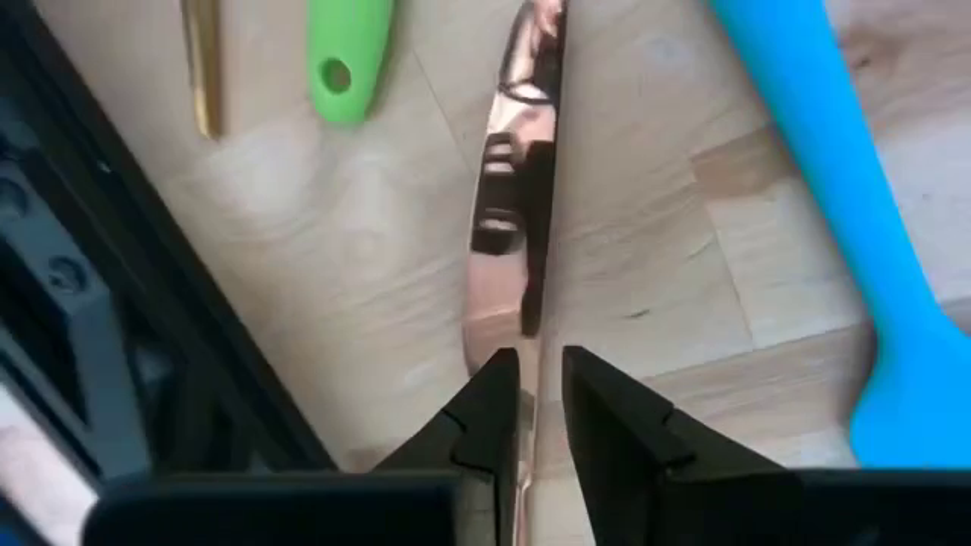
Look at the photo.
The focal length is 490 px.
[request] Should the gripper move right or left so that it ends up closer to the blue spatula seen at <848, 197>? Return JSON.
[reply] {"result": "right"}
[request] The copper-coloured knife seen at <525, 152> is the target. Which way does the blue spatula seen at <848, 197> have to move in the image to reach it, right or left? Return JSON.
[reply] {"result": "left"}
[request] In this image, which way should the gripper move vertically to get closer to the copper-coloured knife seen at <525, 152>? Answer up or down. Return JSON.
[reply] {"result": "up"}
